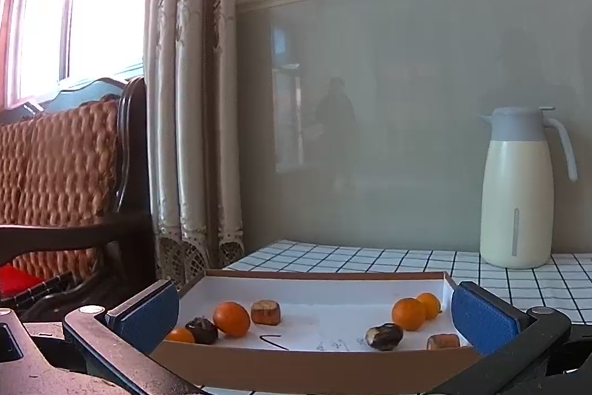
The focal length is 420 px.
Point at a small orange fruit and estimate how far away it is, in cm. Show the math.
Location: (231, 318)
Edge pixels: (214, 310), (249, 327)
Size in the image = √((249 − 214)² + (327 − 310)²) = 39 px
True size ≈ 4.4 cm
Distance = focal length × true size / size in the image = 420 × 4.4 / 39 = 47.4 cm
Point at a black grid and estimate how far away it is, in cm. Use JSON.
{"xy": [590, 288], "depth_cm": 51.6}
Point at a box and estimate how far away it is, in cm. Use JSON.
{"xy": [327, 356], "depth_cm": 32.9}
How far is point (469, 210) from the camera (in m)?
0.78
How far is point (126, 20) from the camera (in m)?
1.22
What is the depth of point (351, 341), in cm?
43.6
